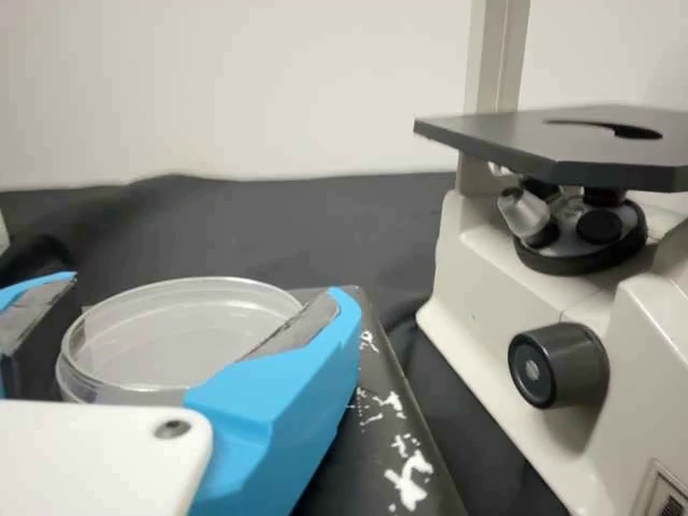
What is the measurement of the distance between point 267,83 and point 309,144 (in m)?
0.16

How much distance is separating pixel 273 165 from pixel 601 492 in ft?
3.15

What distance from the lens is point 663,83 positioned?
89.2 cm

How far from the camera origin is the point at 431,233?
2.272ft

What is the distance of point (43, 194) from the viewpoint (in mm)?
1026

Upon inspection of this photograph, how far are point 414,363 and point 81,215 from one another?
55.0cm

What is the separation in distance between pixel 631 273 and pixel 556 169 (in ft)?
0.36

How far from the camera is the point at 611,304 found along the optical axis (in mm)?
265

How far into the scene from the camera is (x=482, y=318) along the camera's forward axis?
0.37m

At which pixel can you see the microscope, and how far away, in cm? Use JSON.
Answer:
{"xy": [559, 323], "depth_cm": 26.7}

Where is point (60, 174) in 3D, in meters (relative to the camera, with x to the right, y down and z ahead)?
(-0.673, -0.195, 1.122)

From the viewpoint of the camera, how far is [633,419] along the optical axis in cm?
23.4

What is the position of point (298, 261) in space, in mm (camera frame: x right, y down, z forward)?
(-61, 6, 613)

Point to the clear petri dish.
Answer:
(161, 338)

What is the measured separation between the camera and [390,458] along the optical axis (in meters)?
0.14

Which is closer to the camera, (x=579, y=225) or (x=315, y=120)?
(x=579, y=225)

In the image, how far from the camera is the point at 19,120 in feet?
3.48

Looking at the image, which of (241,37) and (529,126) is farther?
(241,37)

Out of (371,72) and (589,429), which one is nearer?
(589,429)
